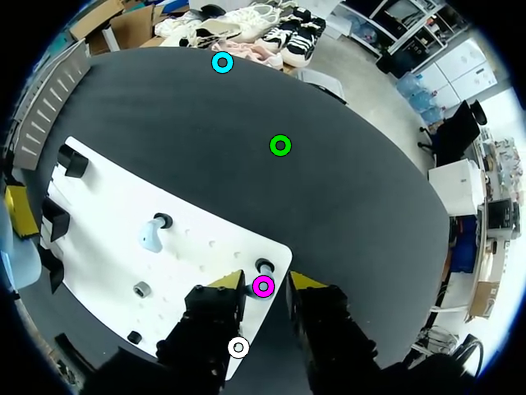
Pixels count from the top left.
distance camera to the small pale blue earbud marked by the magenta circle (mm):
84
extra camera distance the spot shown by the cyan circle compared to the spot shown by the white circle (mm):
34
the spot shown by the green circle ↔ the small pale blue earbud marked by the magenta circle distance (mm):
115
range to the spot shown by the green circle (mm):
147
